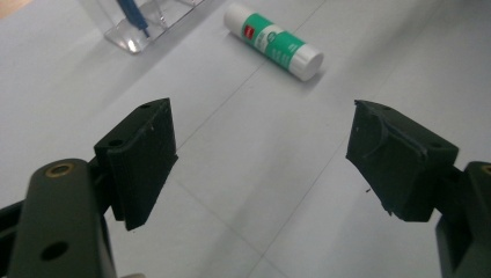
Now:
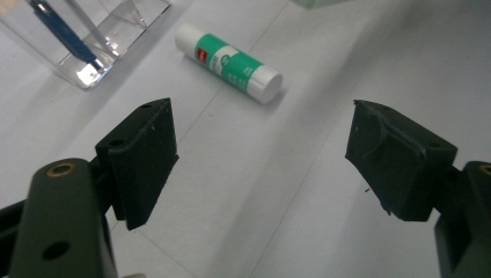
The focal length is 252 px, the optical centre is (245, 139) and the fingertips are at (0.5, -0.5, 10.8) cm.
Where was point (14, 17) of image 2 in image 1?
out of view
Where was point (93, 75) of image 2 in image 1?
[142, 43]
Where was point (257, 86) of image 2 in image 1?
[301, 62]
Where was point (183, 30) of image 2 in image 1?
[233, 8]
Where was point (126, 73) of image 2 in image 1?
[173, 44]
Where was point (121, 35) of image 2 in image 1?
[172, 8]
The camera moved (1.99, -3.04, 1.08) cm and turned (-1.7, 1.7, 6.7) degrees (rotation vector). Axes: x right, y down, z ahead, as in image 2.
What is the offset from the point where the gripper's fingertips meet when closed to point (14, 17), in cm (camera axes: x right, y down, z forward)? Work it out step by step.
Match in image 1: out of view, so can't triangulate
Depth ≈ 16.0 cm
Right of the camera = (x − centre x) × depth ÷ focal length = (14 − 245) × 16.0 ÷ 252 = -14.7 cm
Down from the camera = (y − centre y) × depth ÷ focal length = (17 − 139) × 16.0 ÷ 252 = -7.7 cm
Offset = (right, down, depth) − fingertips = (-14.7, -7.7, 16.0) − (0.5, -0.5, 10.8) = (-15.2, -7.2, 5.2) cm
Would the fingertips close on that exact spot? no
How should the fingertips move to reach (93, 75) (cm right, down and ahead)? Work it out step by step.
Match in image 1: (142, 43)
Lens distortion: small
With the camera's turn undone = (142, 43) rotated by (1.7, -1.7, -6.7) degrees = (121, 46)
Parallax in y = 46 − 75 = -29 px
Pixels from centre = 46 − 139 = -93 px
Depth = (focal length × move down − pixels from centre × move ahead) ÷ parallax = (252 × (-3.04) − (-93) × 1.08) ÷ (-29) = (-766.08 − (-100.44)) ÷ (-29) = -665.64 ÷ (-29) = 23.0 cm
Right of the camera = (x − centre x) × depth ÷ focal length = (93 − 245) × 23.0 ÷ 252 = -13.9 cm
Down from the camera = (y − centre y) × depth ÷ focal length = (75 − 139) × 23.0 ÷ 252 = -5.8 cm
Offset = (right, down, depth) − fingertips = (-13.9, -5.8, 23.0) − (0.5, -0.5, 10.8) = (-14.4, -5.3, 12.2) cm
Would the fingertips close on that exact spot? no
